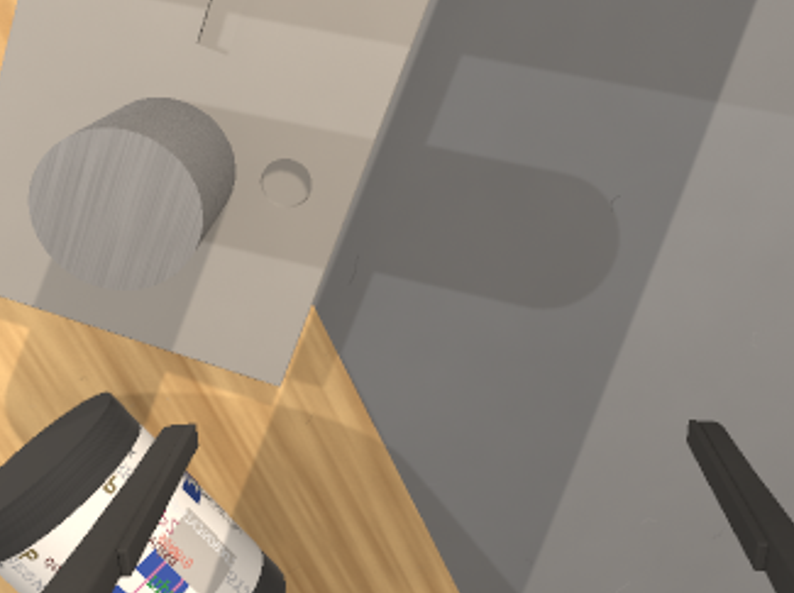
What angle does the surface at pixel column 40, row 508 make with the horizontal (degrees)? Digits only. 20
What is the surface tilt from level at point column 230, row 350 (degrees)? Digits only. 0
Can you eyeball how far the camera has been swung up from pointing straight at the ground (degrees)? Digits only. 21
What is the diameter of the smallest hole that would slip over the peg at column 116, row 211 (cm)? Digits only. 4.5
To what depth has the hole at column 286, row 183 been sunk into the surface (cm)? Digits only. 0.4
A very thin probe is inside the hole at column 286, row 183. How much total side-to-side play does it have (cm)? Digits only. 1.7
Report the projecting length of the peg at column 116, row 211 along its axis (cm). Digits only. 5.5
